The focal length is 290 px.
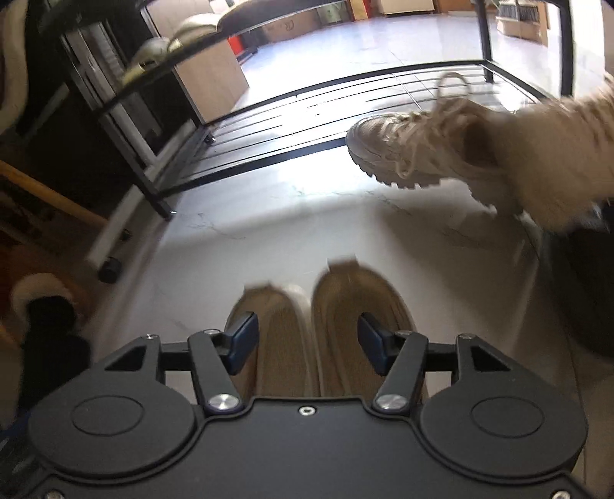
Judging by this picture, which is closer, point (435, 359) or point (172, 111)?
point (435, 359)

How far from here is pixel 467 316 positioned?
232 mm

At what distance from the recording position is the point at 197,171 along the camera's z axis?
23.62 inches

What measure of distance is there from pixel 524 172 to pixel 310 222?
0.275 m

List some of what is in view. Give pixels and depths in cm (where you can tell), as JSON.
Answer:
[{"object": "black shoe rack", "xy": [307, 127], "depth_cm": 56.4}, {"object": "cream lace-up sneaker", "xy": [418, 154]}]

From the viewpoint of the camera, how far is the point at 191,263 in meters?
0.407

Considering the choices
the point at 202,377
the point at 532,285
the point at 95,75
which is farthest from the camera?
the point at 95,75

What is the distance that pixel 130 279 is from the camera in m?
0.439

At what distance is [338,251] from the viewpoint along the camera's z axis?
330 mm

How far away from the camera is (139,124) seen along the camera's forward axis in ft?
1.847

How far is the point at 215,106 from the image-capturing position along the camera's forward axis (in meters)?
0.758

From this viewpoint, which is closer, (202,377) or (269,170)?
(202,377)

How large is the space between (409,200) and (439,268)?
0.109 meters

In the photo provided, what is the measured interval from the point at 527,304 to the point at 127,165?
595 mm

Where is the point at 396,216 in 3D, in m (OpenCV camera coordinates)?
(0.107, -0.045, 0.336)

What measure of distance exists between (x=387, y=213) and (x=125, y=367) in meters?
0.325

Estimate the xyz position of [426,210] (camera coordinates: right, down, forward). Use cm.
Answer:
(14.4, -5.2, 32.6)

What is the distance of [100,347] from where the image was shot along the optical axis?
0.357 metres
